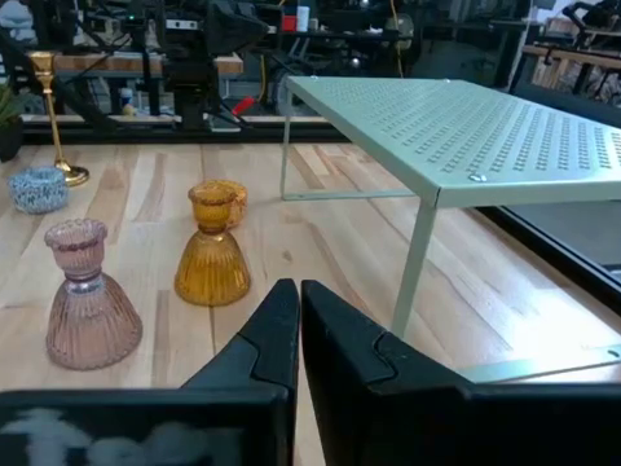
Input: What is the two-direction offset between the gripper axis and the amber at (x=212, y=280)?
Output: 2.3 in left, 4.2 in down.
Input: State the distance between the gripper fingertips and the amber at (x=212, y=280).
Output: 10.2 in.
